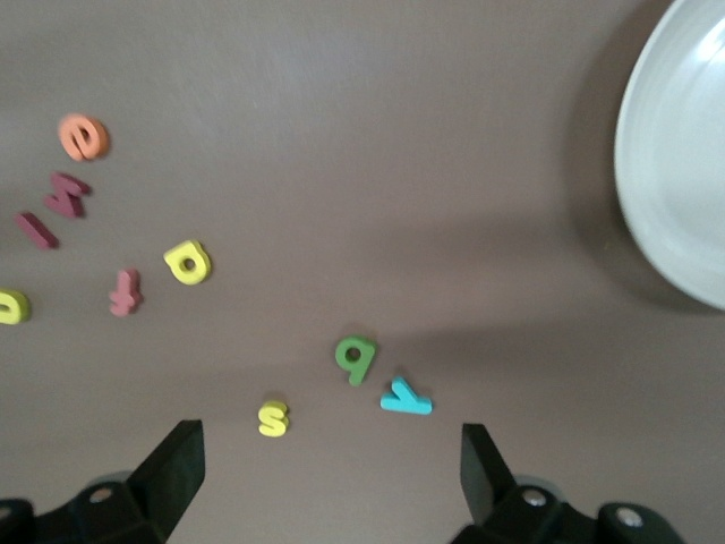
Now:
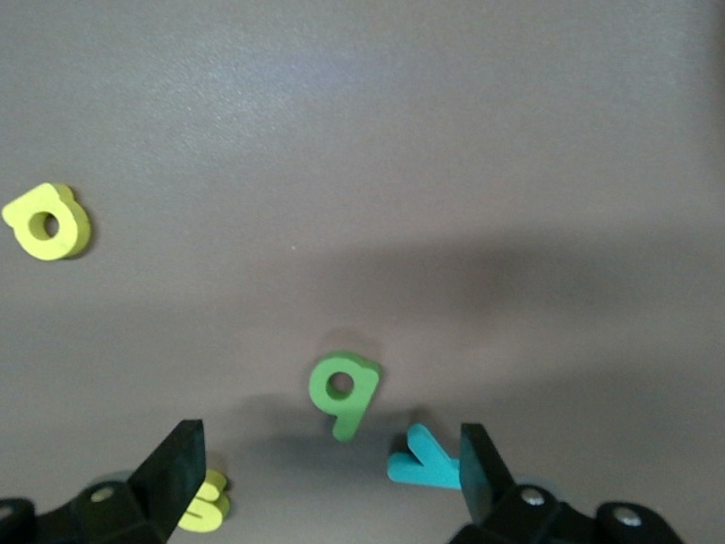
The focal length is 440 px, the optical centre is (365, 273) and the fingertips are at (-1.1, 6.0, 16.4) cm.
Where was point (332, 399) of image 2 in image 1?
[348, 362]
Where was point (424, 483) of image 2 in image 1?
[401, 410]
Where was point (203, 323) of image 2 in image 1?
[274, 318]
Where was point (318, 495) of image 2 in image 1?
[340, 417]
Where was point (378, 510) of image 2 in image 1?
[376, 426]
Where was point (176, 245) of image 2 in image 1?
[258, 273]
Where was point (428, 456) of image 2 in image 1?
[403, 394]
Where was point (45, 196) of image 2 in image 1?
[189, 249]
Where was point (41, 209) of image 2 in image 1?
[185, 255]
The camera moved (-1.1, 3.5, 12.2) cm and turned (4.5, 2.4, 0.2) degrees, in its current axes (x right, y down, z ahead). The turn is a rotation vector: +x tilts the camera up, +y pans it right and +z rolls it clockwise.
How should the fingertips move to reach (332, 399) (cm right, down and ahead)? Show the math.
Match in image 1: (348, 362)
Lens distortion: small
Without the rotation = (348, 362) rotated by (-4.5, -2.4, -0.2) degrees = (329, 399)
Disparity in x = 329 − 332 = -3 px, too small to triangulate
Depth by eye ≈ 16.5 cm
Right of the camera = (x − centre x) × depth / focal length = (332 − 365) × 16.5 / 440 = -1.2 cm
Down from the camera = (y − centre y) × depth / focal length = (399 − 273) × 16.5 / 440 = 4.7 cm
From the fingertips = (right, down, depth) − fingertips = (-1.2, 4.7, 16.5) − (-1.1, 6.0, 16.4) = (-0.1, -1.3, 0.1) cm
Between the fingers? maybe
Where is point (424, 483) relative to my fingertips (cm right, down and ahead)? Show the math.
Match in image 1: (401, 410)
Lens distortion: small
Without the rotation = (401, 410) rotated by (-4.5, -2.4, -0.2) degrees = (384, 448)
Disparity in x = 384 − 424 = -40 px
Pixels from centre = 384 − 365 = 19 px
Depth = (focal length × move right − pixels from centre × move ahead) / disparity = (440 × (-1.1) − 19 × 12.2) / (-40) = (-484 − 231.8) / (-40) = -715.8 / (-40) = 17.9 cm
Right of the camera = (x − centre x) × depth / focal length = (424 − 365) × 17.9 / 440 = 2.4 cm
Down from the camera = (y − centre y) × depth / focal length = (483 − 273) × 17.9 / 440 = 8.5 cm
From the fingertips = (right, down, depth) − fingertips = (2.4, 8.5, 17.9) − (-1.1, 6.0, 16.4) = (3.5, 2.5, 1.5) cm
Between the fingers? no
